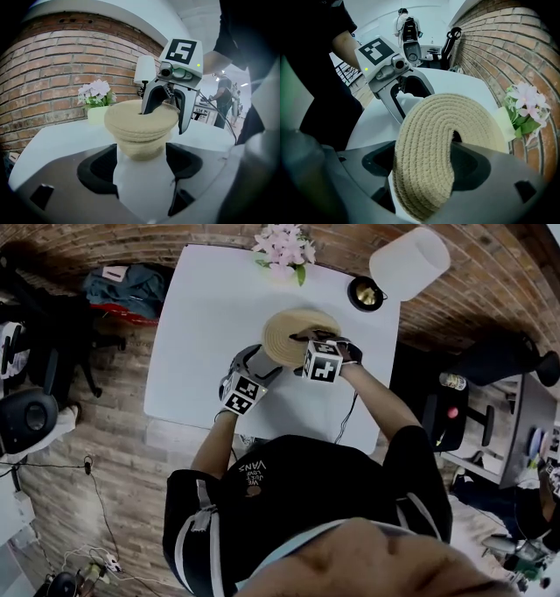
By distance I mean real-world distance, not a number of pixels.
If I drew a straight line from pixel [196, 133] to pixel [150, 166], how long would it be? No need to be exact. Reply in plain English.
The estimated distance from pixel [150, 166] to pixel [196, 133] is 24 cm.
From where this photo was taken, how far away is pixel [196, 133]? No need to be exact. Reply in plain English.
The camera depth at pixel [196, 133] is 22 cm.
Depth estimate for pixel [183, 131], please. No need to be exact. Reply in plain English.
The camera is separated from pixel [183, 131] by 13 cm.
